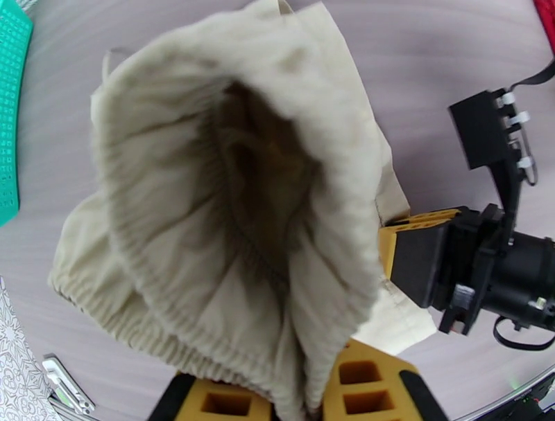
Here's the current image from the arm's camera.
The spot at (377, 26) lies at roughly 21.0 centimetres from the camera.
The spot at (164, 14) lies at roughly 21.1 centimetres from the camera.
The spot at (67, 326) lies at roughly 25.4 centimetres from the camera.
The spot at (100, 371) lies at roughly 26.0 centimetres from the camera.
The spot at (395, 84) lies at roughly 21.6 centimetres from the camera.
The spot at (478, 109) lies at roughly 12.9 centimetres from the camera.
